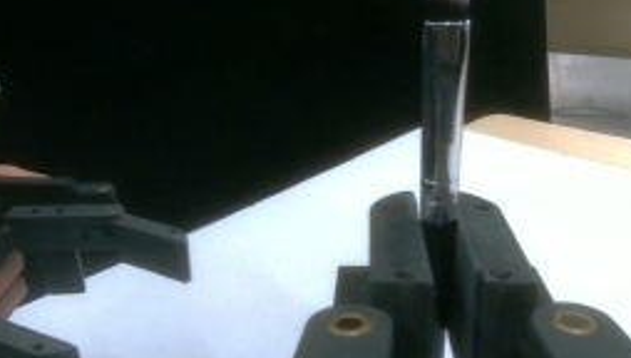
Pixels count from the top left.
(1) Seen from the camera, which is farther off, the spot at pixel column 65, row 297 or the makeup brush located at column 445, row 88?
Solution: the spot at pixel column 65, row 297
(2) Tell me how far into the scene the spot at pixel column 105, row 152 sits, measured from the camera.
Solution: ~1.125 m
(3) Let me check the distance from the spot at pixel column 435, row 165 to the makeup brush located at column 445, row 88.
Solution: ~0.013 m
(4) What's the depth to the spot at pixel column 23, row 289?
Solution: ~0.274 m
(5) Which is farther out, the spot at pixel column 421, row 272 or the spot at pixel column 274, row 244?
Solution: the spot at pixel column 274, row 244
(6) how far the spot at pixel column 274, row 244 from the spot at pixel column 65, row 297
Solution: ~0.183 m
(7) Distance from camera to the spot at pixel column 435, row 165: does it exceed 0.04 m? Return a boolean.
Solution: true
